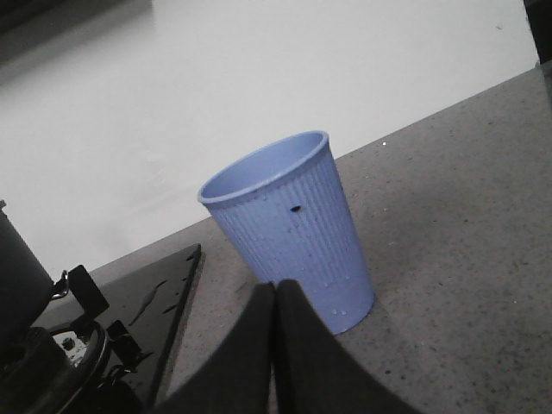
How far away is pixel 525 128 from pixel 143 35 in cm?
43.0

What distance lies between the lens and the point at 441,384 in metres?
0.188

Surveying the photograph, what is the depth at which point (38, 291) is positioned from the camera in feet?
1.043

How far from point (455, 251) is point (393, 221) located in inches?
3.01

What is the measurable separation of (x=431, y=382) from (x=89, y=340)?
11.47 inches

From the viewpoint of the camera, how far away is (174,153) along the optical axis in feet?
1.838

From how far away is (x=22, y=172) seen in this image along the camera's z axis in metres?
0.554

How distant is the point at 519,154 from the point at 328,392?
0.349 meters

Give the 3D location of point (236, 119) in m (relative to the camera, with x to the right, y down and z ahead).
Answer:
(-0.056, -0.103, 0.552)

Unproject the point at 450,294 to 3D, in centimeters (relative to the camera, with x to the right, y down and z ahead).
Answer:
(9.5, 5.3, 23.5)

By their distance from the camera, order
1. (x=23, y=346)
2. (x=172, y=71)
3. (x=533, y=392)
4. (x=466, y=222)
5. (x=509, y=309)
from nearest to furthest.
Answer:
(x=533, y=392) → (x=509, y=309) → (x=466, y=222) → (x=23, y=346) → (x=172, y=71)

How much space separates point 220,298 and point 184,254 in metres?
0.125

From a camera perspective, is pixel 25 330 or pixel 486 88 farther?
pixel 486 88

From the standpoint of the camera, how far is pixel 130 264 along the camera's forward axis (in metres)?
0.548

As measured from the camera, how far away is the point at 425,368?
199mm

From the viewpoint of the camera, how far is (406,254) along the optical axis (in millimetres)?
290

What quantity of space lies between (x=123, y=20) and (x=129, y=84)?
0.244 ft

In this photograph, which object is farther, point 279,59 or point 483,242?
point 279,59

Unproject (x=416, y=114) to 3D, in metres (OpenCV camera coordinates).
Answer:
(0.183, -0.112, 0.567)

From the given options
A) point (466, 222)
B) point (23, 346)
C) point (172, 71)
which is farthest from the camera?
point (172, 71)

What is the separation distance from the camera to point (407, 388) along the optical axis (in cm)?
19.3

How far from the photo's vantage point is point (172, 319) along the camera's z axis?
0.342m

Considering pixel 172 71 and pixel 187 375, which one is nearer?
pixel 187 375
